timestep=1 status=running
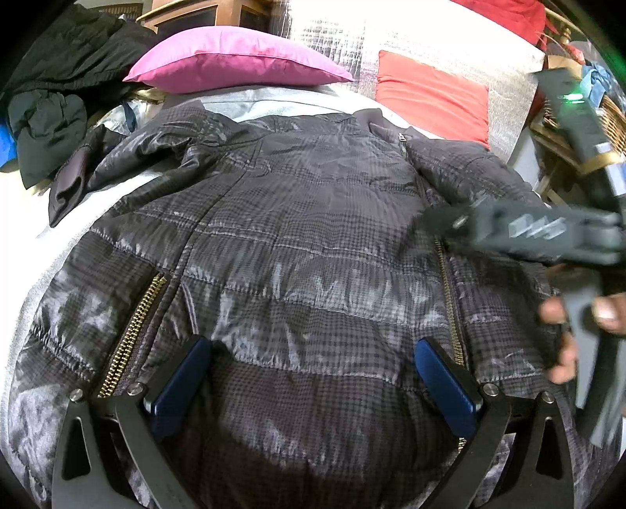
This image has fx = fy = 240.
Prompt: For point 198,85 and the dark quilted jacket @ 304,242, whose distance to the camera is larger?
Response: point 198,85

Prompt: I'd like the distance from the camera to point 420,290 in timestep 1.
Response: about 4.9 inches

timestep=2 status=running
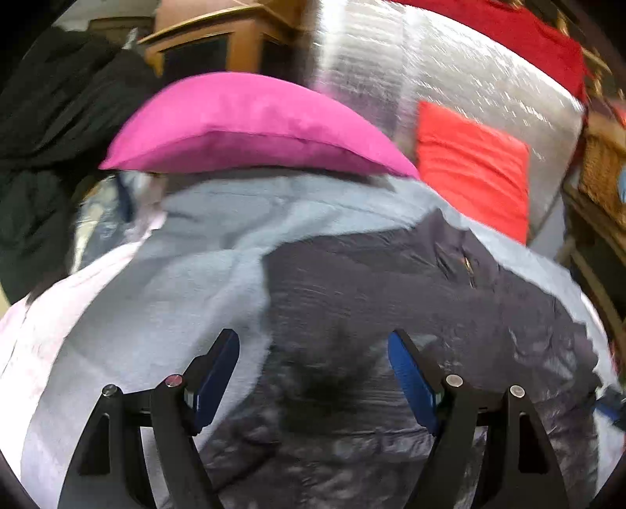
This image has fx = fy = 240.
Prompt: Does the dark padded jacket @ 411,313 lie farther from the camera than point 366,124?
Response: no

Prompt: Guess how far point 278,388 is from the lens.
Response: about 6.1 inches

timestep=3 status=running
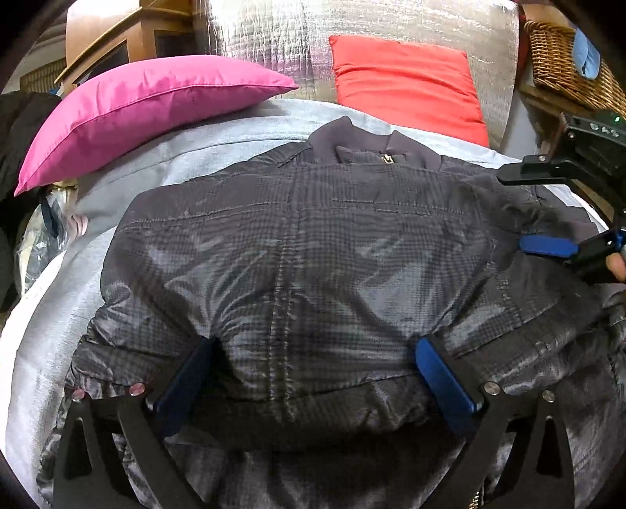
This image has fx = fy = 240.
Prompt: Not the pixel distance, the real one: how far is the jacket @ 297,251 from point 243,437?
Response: about 3.6 inches

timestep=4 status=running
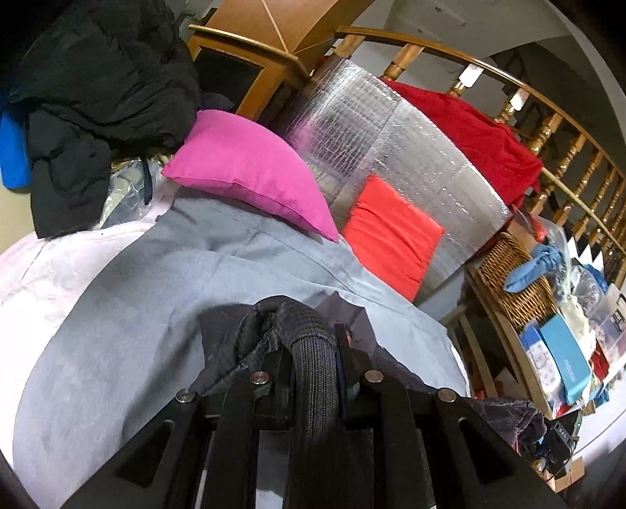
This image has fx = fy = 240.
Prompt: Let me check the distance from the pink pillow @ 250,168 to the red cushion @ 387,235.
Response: about 23.7 inches

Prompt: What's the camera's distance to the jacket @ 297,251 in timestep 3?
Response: about 4.8 inches

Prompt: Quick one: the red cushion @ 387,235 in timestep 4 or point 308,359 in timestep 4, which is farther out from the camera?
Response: the red cushion @ 387,235 in timestep 4

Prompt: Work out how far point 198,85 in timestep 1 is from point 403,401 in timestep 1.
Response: about 20.2 inches

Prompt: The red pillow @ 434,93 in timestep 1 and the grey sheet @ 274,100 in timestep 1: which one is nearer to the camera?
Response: the grey sheet

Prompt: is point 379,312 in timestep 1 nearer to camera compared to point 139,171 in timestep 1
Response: yes

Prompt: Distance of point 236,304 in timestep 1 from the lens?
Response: about 4.4 inches

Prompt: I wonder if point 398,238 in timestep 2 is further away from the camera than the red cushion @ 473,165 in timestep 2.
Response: no

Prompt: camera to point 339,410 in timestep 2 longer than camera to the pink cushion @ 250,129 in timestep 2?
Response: no

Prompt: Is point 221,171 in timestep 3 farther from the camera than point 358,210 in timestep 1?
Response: yes

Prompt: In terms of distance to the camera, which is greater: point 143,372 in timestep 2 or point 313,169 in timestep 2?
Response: point 313,169 in timestep 2

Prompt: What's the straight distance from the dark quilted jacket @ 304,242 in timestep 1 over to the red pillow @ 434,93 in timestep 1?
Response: about 29.2 inches

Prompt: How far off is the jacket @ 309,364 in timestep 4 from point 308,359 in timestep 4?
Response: about 0.1 inches

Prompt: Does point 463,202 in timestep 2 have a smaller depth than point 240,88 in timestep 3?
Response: no

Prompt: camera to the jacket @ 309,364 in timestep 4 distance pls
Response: about 3.2 inches

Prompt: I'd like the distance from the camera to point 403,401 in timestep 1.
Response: about 3.5 inches

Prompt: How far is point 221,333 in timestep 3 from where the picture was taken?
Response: about 4.2 inches

